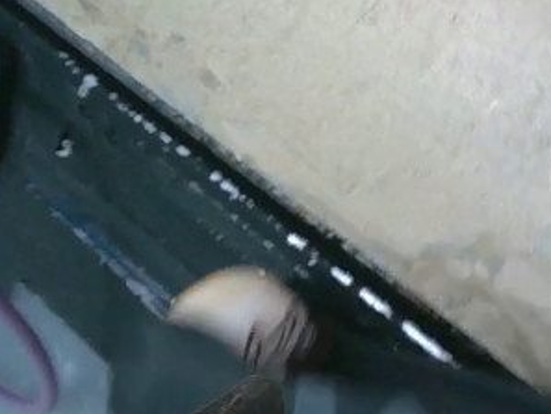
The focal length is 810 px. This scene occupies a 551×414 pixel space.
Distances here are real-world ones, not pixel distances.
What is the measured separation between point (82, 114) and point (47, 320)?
4.03 inches

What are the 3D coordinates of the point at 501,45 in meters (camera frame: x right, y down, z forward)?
(0.060, -0.043, 0.214)

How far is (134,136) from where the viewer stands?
0.323 metres

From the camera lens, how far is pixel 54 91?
0.351m

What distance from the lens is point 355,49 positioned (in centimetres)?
24.8

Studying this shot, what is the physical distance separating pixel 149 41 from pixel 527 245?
0.523 feet

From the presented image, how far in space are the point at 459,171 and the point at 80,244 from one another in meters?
0.185

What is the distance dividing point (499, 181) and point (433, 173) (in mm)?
22

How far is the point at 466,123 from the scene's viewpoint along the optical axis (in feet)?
0.740

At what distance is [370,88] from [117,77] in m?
0.117

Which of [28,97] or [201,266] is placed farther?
[28,97]

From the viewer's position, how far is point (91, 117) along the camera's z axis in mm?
340

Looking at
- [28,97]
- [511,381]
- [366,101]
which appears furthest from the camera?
[28,97]

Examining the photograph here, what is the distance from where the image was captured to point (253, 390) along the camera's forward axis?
0.136 metres

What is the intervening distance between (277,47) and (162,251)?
9.9cm

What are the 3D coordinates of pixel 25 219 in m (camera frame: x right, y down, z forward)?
(-0.104, 0.007, 0.382)

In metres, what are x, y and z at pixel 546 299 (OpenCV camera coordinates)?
(0.076, 0.025, 0.217)

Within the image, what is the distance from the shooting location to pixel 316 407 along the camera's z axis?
237mm

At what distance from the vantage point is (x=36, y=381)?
409 millimetres

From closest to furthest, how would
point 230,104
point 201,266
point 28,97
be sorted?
point 230,104
point 201,266
point 28,97

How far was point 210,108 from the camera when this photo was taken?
0.971 feet
